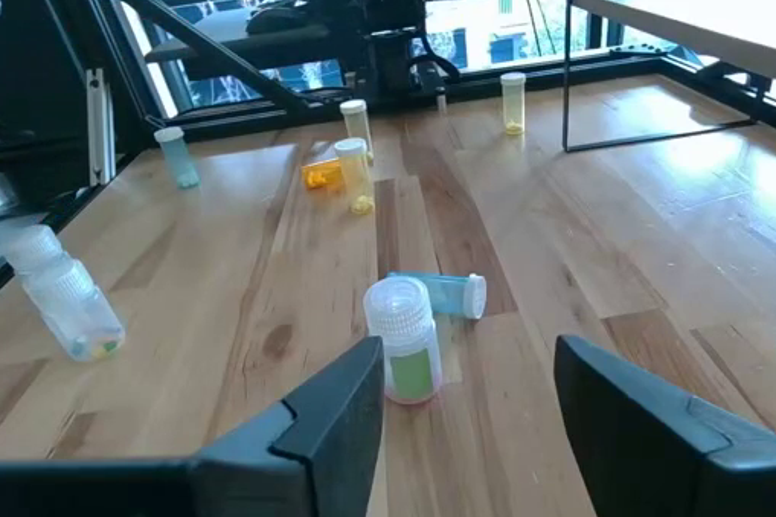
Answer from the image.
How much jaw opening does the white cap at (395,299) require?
about 0.029 metres

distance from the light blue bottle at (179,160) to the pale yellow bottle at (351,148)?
about 0.244 metres

